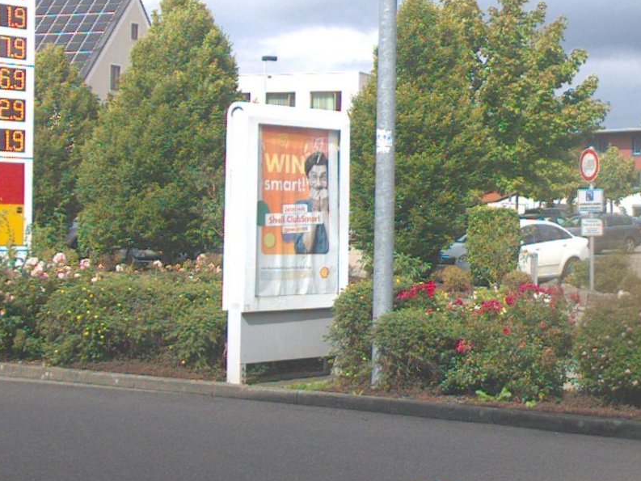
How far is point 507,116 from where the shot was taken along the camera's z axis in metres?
29.4

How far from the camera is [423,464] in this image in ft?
28.1

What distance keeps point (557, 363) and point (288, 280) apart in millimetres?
3756

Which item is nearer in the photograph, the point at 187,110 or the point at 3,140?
the point at 3,140

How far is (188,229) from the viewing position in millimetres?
32973

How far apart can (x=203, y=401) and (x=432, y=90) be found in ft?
53.2

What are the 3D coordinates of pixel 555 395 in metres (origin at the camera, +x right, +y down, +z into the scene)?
(1.93, 1.22, 10.61)

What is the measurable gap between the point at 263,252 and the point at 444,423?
11.8 feet

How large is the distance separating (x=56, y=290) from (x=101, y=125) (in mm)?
20034

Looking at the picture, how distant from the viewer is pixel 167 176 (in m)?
32.7

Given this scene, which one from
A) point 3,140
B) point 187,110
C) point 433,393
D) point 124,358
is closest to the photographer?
point 433,393

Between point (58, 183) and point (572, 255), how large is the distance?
16.2 meters

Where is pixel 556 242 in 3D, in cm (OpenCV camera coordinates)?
(543, 5, 2967)

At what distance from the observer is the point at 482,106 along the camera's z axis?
97.1ft

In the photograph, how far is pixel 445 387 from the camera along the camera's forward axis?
38.3ft

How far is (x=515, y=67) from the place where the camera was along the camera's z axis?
99.0 feet

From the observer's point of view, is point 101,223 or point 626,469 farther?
point 101,223

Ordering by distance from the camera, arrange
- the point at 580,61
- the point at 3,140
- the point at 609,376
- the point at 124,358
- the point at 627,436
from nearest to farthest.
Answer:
the point at 627,436 < the point at 609,376 < the point at 124,358 < the point at 3,140 < the point at 580,61

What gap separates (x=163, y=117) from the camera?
32.6m

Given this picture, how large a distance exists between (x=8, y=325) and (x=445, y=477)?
7.66m

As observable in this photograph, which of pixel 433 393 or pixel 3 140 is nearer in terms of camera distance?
pixel 433 393

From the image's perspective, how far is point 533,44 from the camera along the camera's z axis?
106ft

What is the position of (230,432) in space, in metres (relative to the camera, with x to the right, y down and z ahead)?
(-0.66, 1.37, 9.95)
